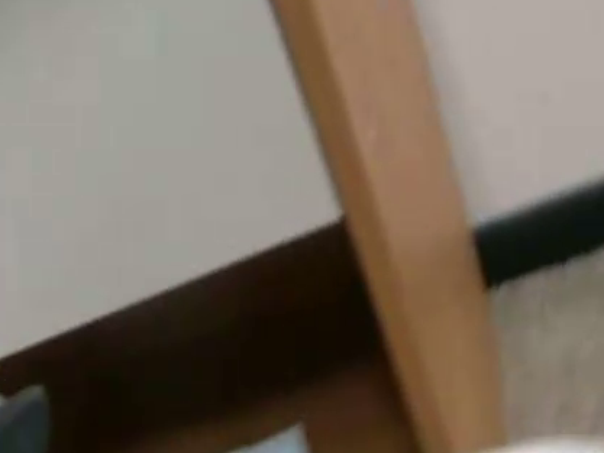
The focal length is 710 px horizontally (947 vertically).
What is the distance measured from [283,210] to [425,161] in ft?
0.63

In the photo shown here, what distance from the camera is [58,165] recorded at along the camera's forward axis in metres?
0.29

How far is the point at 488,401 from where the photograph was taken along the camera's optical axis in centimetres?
49.9

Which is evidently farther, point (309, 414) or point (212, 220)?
point (309, 414)

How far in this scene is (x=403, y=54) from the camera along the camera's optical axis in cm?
45.8

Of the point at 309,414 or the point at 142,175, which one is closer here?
the point at 142,175

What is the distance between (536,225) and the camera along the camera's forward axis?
2.181 feet

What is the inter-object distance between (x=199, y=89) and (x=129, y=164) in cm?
4.0

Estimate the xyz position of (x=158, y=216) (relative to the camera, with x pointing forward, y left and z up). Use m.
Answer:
(0.296, 0.060, 0.003)

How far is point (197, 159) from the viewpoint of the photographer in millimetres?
283

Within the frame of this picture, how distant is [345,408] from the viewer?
1.807 feet

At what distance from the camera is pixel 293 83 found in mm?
265

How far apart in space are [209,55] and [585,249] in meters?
0.51

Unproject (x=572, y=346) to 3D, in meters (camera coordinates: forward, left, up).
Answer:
(0.600, -0.233, -0.078)

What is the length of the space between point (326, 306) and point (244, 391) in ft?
0.32

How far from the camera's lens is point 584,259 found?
0.67 meters

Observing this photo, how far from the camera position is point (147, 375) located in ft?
2.28

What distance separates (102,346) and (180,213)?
1.569ft

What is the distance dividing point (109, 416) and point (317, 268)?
0.23 meters

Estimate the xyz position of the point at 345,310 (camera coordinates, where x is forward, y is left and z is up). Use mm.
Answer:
(633, -39, -57)
